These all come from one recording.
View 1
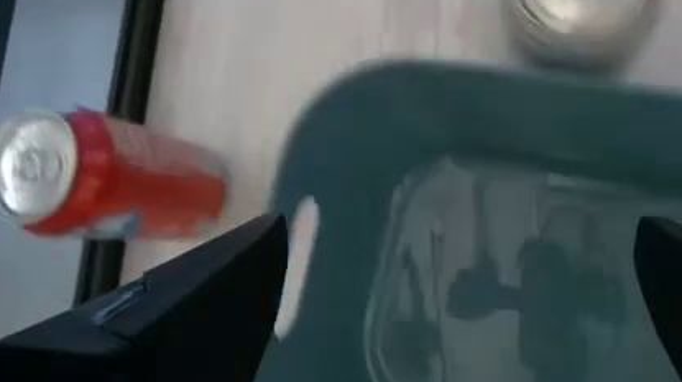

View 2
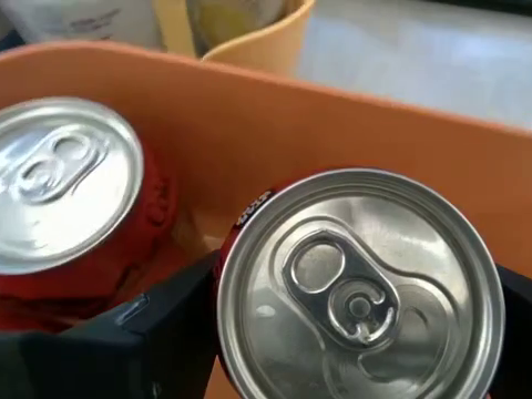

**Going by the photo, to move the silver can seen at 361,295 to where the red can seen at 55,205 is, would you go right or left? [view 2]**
left

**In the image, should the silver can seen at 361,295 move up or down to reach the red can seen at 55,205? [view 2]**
up

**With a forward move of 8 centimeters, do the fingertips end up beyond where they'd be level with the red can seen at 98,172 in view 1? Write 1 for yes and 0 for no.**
0

